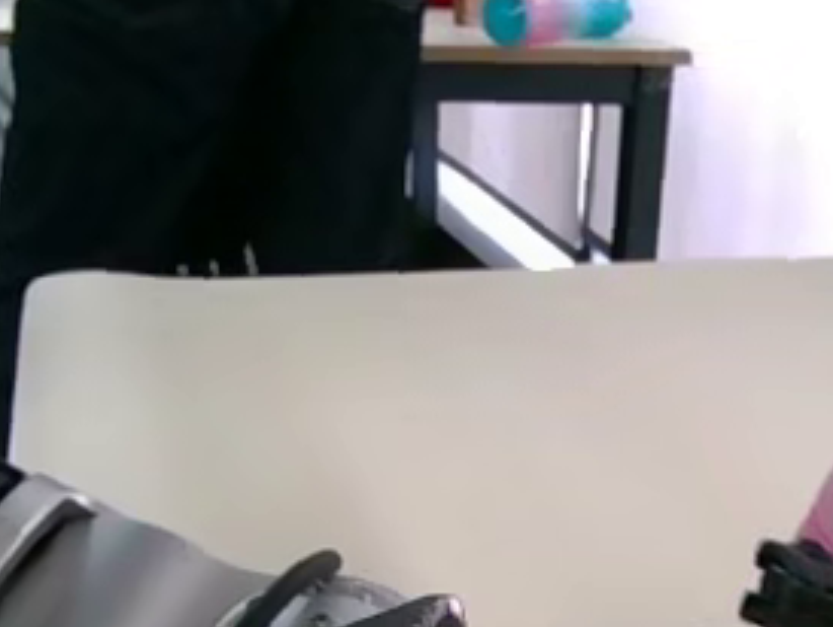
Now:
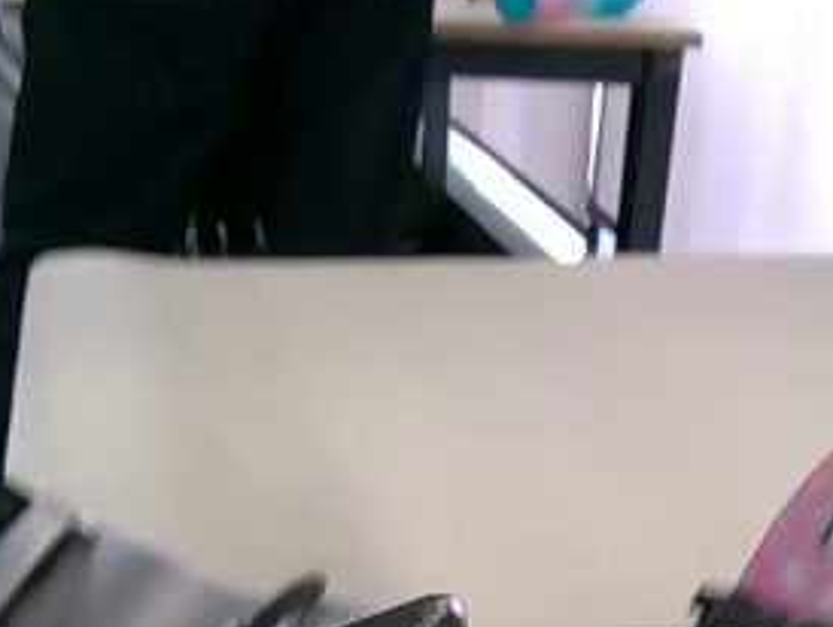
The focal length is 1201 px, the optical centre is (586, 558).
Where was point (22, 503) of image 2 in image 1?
[14, 477]
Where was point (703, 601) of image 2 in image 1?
[766, 561]
